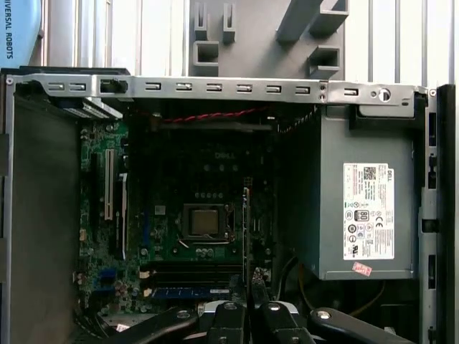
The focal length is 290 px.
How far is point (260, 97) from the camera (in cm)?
21.0
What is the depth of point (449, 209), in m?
0.216
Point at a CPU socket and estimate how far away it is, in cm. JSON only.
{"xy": [203, 225], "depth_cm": 35.6}
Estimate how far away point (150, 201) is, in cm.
35.9
